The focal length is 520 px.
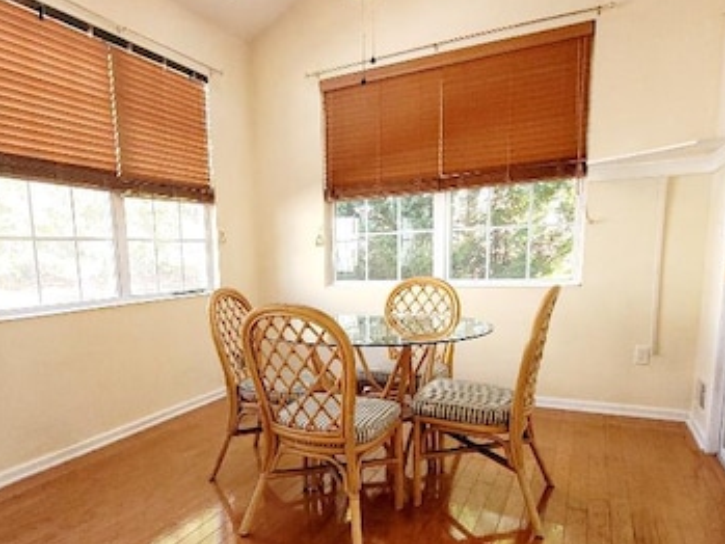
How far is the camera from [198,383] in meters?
3.60

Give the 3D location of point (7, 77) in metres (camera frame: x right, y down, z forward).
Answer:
(-1.71, -0.91, 2.40)

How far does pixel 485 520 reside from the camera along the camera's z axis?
6.81 feet

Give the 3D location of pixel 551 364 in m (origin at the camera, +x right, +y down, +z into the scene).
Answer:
(1.21, 0.65, 3.65)

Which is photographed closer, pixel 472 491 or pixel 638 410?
pixel 472 491

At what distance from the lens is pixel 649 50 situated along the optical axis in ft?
11.2

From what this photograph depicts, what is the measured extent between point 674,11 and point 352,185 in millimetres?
2043

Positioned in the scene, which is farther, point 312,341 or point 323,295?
point 323,295

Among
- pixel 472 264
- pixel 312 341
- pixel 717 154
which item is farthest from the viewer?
pixel 472 264

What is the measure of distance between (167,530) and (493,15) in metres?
3.50

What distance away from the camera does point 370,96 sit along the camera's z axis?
4003 millimetres

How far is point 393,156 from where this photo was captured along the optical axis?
155 inches

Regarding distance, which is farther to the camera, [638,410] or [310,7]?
[310,7]

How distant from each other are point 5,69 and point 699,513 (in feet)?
11.8

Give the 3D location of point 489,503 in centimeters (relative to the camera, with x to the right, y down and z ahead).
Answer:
(52, 101, 222)

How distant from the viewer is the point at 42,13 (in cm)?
259

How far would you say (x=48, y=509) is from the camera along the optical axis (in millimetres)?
1996

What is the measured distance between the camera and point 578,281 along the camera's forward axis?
3.57m

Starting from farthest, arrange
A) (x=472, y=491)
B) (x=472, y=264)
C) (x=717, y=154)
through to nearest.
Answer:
1. (x=472, y=264)
2. (x=717, y=154)
3. (x=472, y=491)

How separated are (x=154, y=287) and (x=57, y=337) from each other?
840 millimetres

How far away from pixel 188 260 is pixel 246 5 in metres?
1.84

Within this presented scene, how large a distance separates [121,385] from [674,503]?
284 centimetres

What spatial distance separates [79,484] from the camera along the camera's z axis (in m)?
2.25
